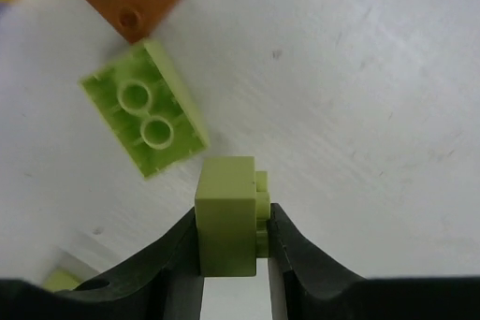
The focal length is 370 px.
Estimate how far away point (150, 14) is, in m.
0.145
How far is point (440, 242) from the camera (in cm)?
19.6
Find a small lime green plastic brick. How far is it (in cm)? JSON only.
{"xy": [139, 94], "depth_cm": 14.6}
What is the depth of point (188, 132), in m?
0.151
